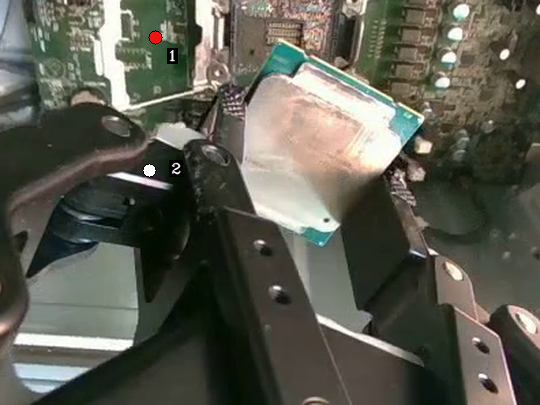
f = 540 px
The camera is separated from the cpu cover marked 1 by 300 mm.
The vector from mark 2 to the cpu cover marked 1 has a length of 216 mm.
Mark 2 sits 106 mm from the camera.
